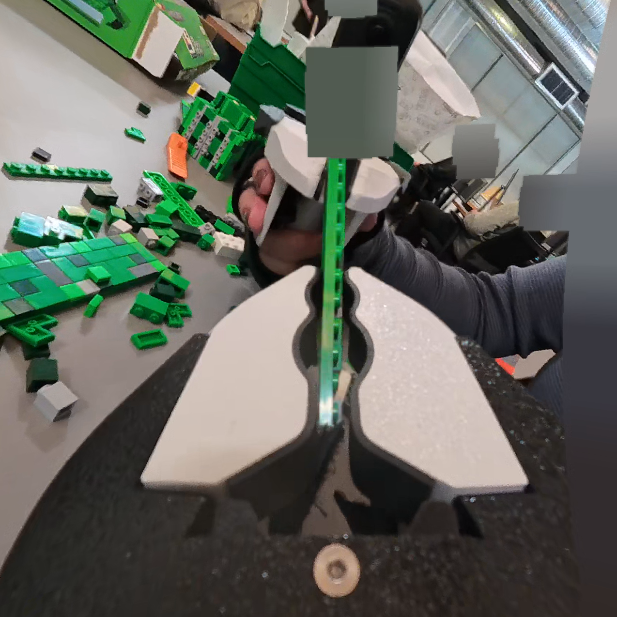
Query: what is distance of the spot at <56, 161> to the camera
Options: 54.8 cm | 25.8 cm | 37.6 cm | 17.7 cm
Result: 25.8 cm
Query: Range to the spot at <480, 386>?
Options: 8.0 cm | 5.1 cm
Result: 8.0 cm
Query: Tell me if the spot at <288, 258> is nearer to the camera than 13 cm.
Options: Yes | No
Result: No
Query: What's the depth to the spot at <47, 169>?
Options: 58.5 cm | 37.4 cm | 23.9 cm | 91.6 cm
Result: 23.9 cm
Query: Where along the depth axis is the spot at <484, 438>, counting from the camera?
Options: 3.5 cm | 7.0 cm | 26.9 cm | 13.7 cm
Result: 7.0 cm
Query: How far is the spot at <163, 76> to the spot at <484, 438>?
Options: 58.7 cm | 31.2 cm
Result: 58.7 cm
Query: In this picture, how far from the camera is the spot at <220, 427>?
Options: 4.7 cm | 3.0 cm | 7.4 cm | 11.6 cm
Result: 7.4 cm
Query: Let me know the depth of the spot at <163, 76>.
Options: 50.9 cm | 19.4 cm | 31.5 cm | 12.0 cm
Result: 50.9 cm
